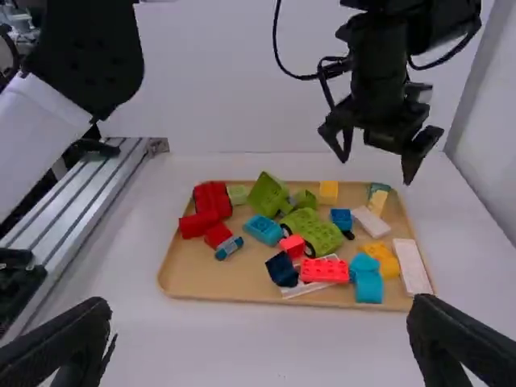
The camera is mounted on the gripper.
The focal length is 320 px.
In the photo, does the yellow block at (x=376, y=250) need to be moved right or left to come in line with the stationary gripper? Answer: left
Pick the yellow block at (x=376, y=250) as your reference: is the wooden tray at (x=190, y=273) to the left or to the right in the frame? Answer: left
